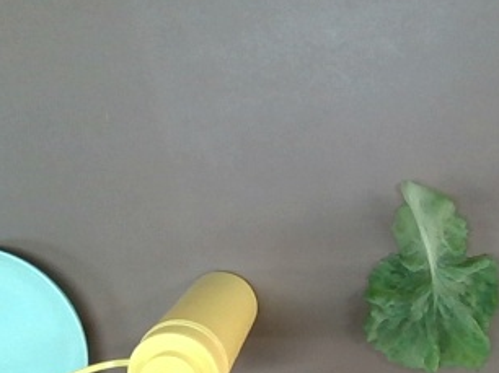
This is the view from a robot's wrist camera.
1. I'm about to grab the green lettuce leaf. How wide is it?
10.8cm
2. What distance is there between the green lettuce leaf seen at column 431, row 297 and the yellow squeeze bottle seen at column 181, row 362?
22.8cm
